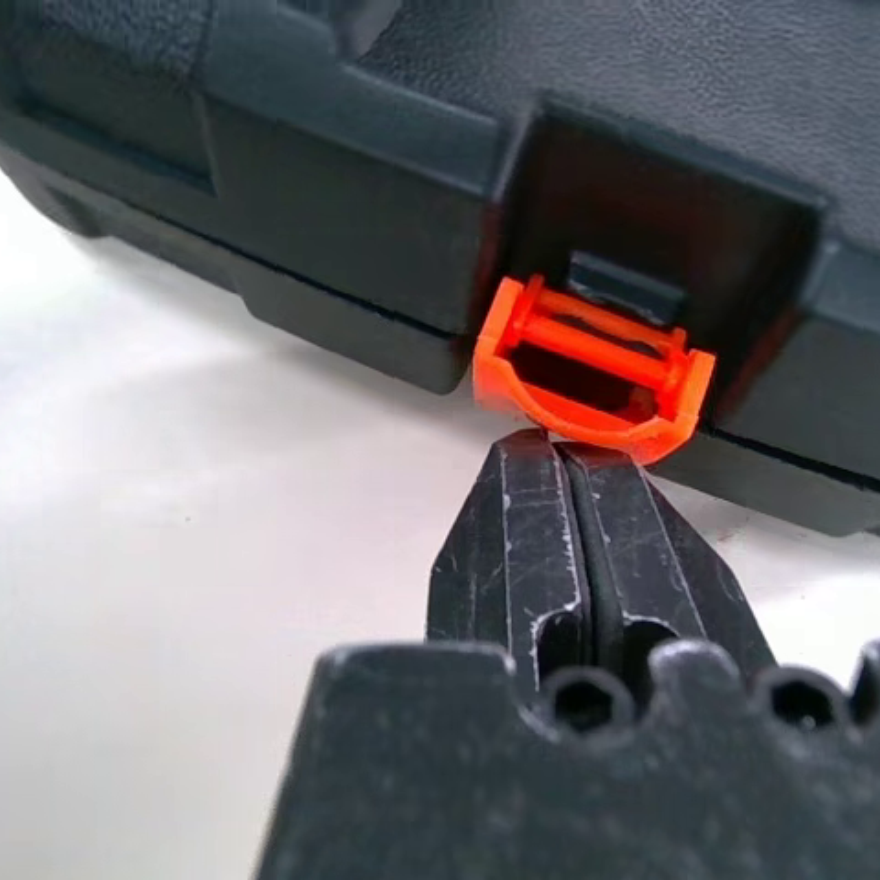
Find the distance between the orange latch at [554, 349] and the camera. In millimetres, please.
~83 mm
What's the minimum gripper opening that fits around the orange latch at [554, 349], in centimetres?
~1.6 cm
